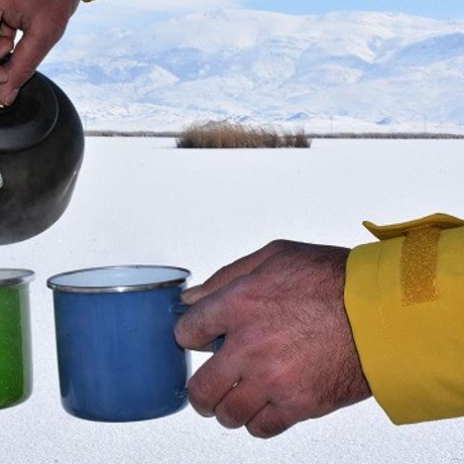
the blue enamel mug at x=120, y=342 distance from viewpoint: 918 mm.
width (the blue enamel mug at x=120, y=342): 92 mm.
